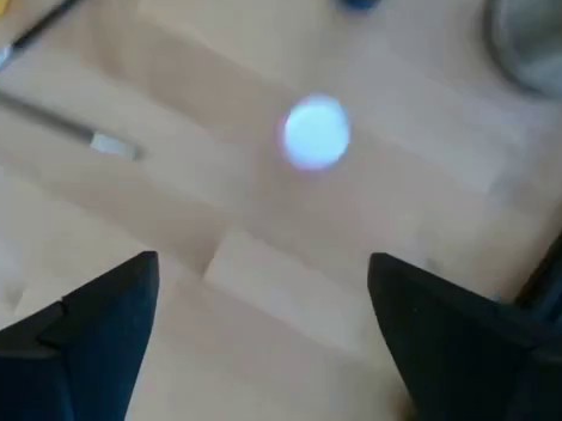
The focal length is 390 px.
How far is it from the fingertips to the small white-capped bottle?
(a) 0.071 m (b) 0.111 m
a
